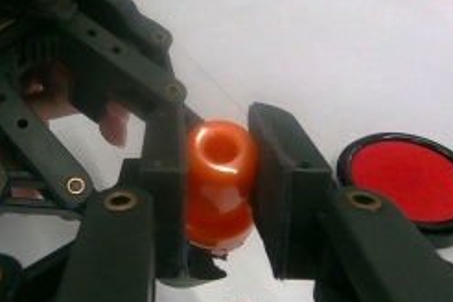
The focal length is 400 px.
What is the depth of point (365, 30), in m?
0.348
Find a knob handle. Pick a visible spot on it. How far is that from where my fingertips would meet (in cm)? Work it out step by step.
Where the fingertips would meet: at (213, 138), depth ≈ 11.2 cm
Knob handle: at (220, 159), depth ≈ 9.0 cm
Forward = object depth - fingertip depth = 9.0 - 11.2 = -2.2 cm
Right of the fingertips ≈ 0.0 cm
Down from the fingertips ≈ 0.3 cm
Straight-line distance = sqrt(forward^2 + right^2 + down^2) = sqrt((-2.2)^2 + 0.0^2 + 0.3^2) = 2.2 cm
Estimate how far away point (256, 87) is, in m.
0.299
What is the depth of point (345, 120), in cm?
26.2
